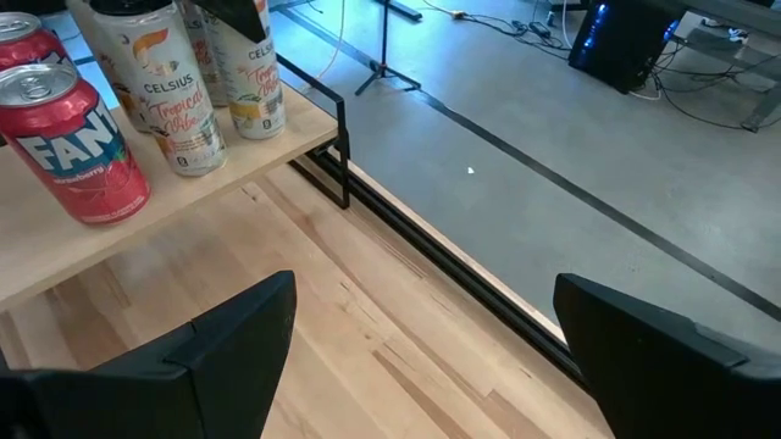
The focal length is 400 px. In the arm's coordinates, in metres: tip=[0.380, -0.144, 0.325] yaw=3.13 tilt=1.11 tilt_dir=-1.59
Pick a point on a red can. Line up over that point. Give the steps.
Red can: at (57, 126)
Where the gripper would land: below the image
Offset right in the image ≈ -0.240 m
Offset up in the image ≈ 0.162 m
Image right, in the arm's axes = (cos(yaw), sin(yaw)) = (cos(3.13), sin(3.13)) = (-1.000, 0.012)
Image up, in the arm's axes = (-sin(yaw), cos(yaw)) = (-0.012, -1.000)
Move = offset right · image right + offset up · image up = -0.240 · (-1.000, 0.012) + 0.162 · (-0.012, -1.000) = (0.238, -0.165) m
Goal = tip + move = (0.380, -0.144) + (0.238, -0.165) = (0.618, -0.309) m
Distance to move = √(0.238² + (-0.165)²) = 0.290 m
Lined up before the move (within 0.02 m)? 0.290 ≥ 0.02, so no
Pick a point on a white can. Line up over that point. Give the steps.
White can: at (142, 24)
Where the gripper would land: below the image
Offset right in the image ≈ -0.194 m
Offset up in the image ≈ 0.227 m
Image right, in the arm's axes = (cos(yaw), sin(yaw)) = (cos(3.13), sin(3.13)) = (-1.000, 0.012)
Image up, in the arm's axes = (-sin(yaw), cos(yaw)) = (-0.012, -1.000)
Move = offset right · image right + offset up · image up = -0.194 · (-1.000, 0.012) + 0.227 · (-0.012, -1.000) = (0.191, -0.229) m
Goal = tip + move = (0.380, -0.144) + (0.191, -0.229) = (0.571, -0.373) m
Distance to move = √(0.191² + (-0.229)²) = 0.298 m
Lined up before the move (within 0.02 m)? 0.298 ≥ 0.02, so no
